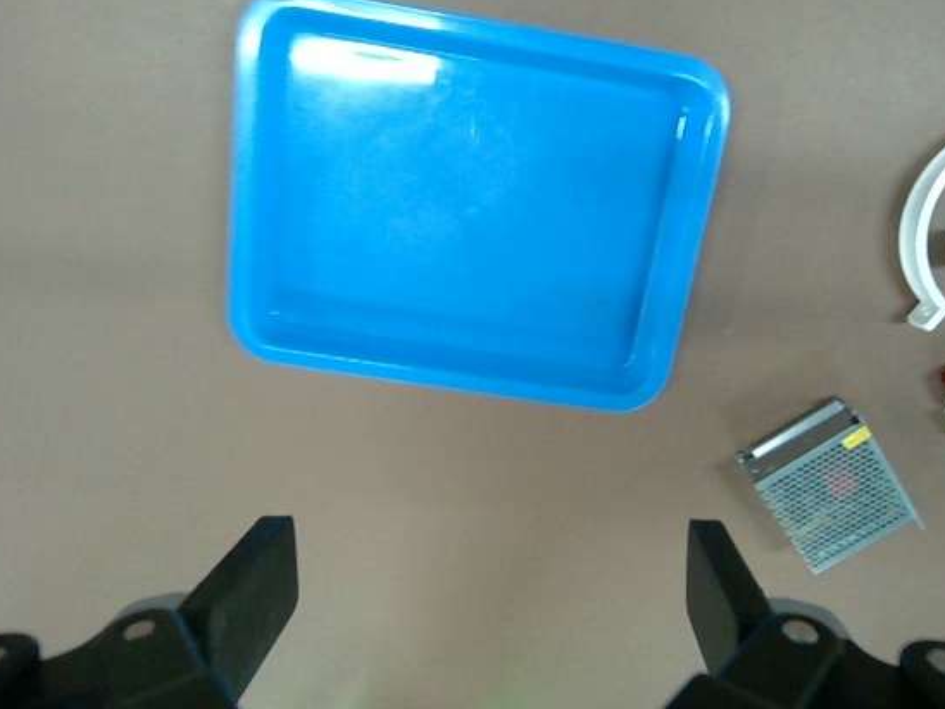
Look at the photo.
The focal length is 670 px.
> what's the forward distance to the blue tray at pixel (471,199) from the fingertips along the gripper's axis
No need to be exact.
around 34 cm
> In the eye-in-hand camera, how far vertically is the blue tray from the gripper's approach line? No need to be exact.
11 cm up
> left or right of the gripper, the blue tray?
left
